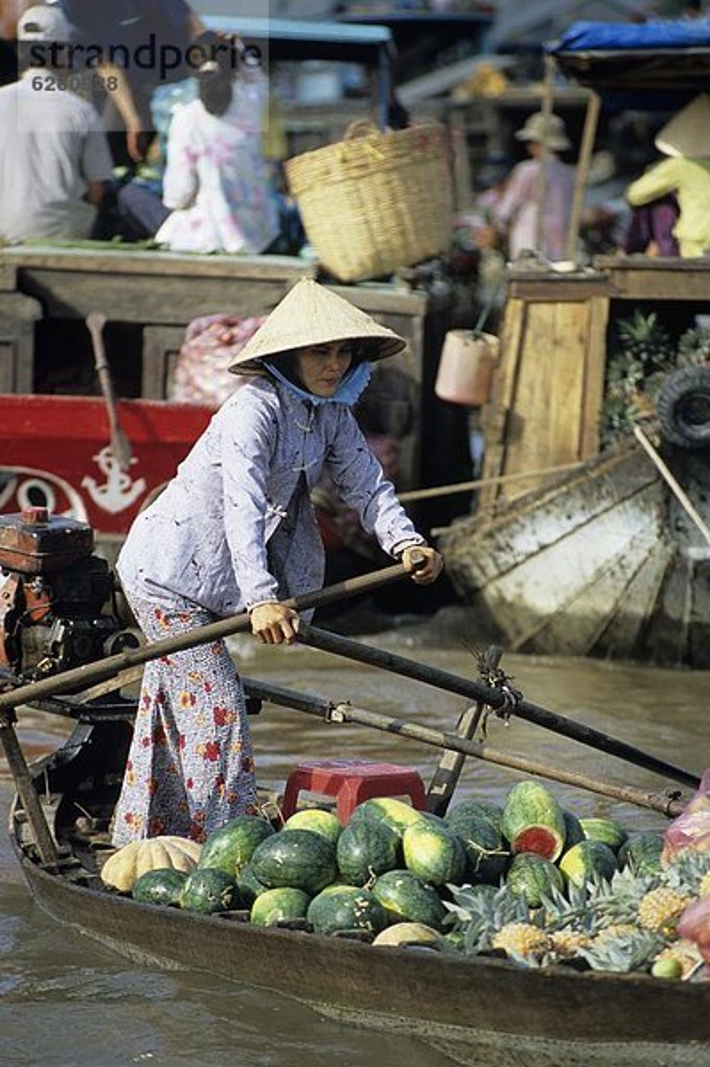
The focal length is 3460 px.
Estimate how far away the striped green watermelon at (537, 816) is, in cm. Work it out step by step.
Endpoints: (532, 780), (533, 854)
Physical span ~ 18.8 cm
Span in the image = sqrt((533 - 532)**2 + (854 - 780)**2) = 74 px
Depth = focal length * physical span / span in the image = 3460 * 18.8 / 74 = 879.0 cm
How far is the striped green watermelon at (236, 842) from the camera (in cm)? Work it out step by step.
Endpoints: (260, 816), (213, 869)
Physical span ~ 18.0 cm
Span in the image = sqrt((260 - 213)**2 + (869 - 816)**2) = 71 px
Depth = focal length * physical span / span in the image = 3460 * 18.0 / 71 = 877.2 cm
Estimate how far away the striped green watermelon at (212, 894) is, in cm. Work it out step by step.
Endpoints: (181, 892), (238, 892)
Physical span ~ 14.0 cm
Span in the image = 238 - 181 = 57 px
Depth = focal length * physical span / span in the image = 3460 * 14.0 / 57 = 849.8 cm
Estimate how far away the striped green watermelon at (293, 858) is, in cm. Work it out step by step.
Endpoints: (249, 864), (337, 864)
Physical span ~ 21.4 cm
Span in the image = 337 - 249 = 88 px
Depth = focal length * physical span / span in the image = 3460 * 21.4 / 88 = 841.4 cm
